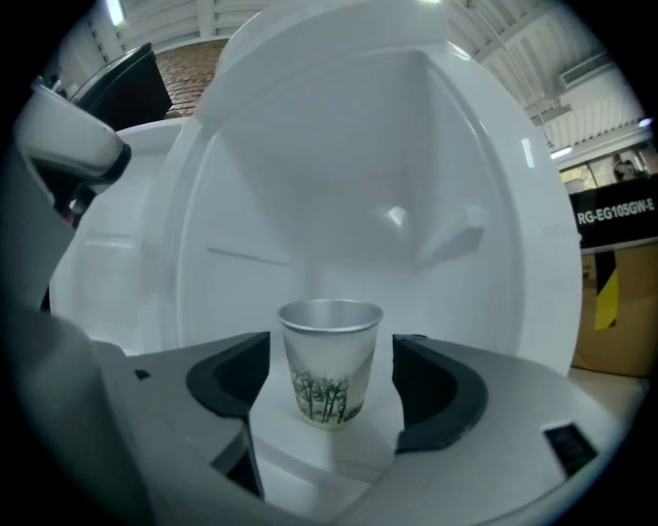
The vector from the surface at [335, 326] to the surface at [328, 338] has a length of 0.047 meters.
Relative to the camera, the surface at [328, 338] sits at a depth of 0.059 meters.
From the lens, the surface at [335, 326] is about 0.104 meters away.
